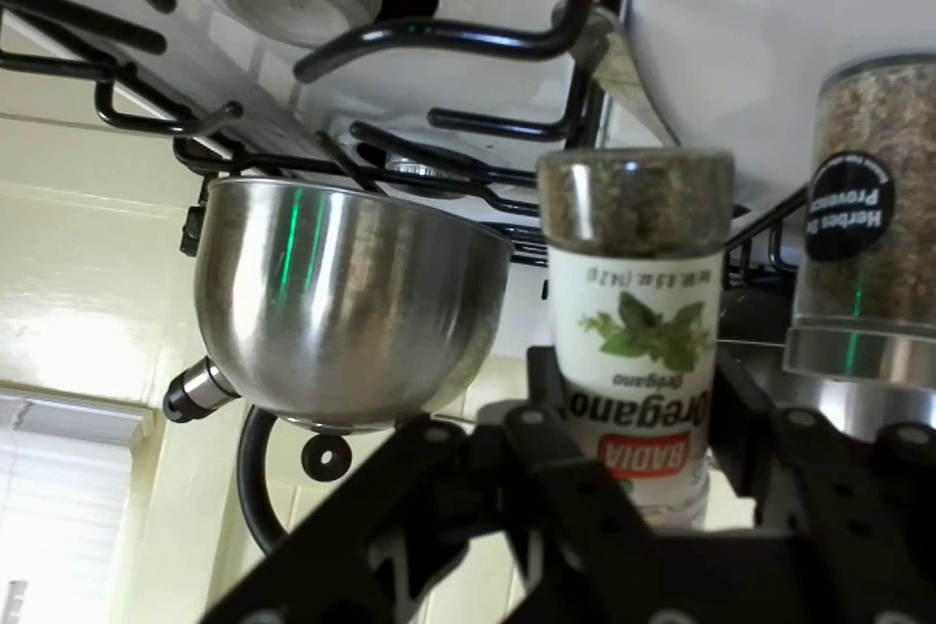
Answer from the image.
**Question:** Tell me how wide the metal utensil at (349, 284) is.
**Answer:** Around 6.9 in

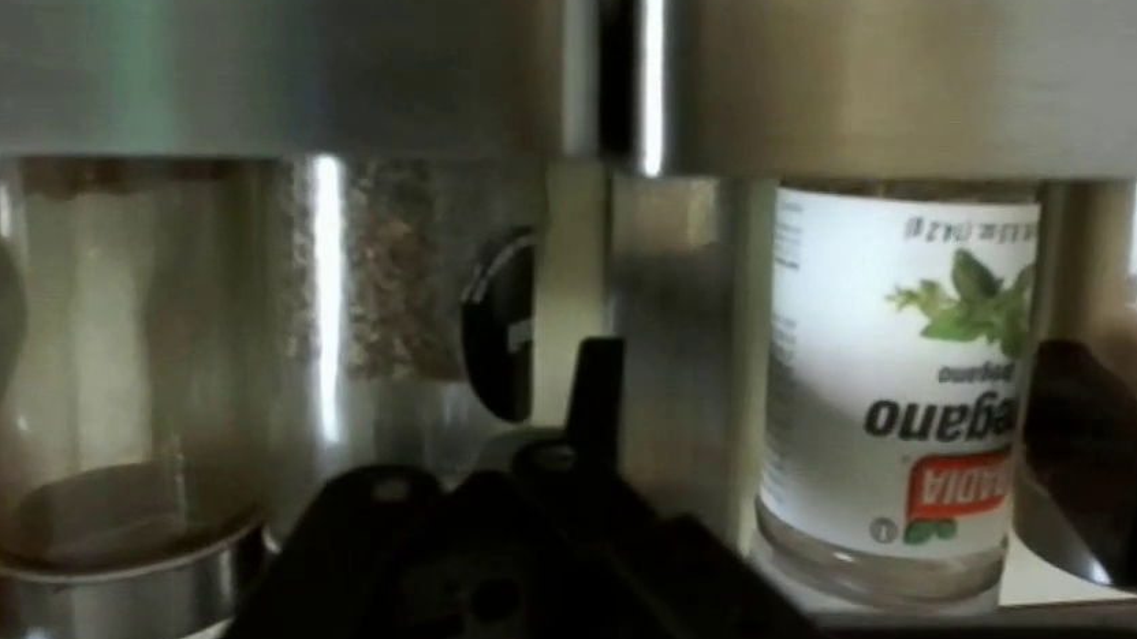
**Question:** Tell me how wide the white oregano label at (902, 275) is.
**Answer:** Around 1.6 in

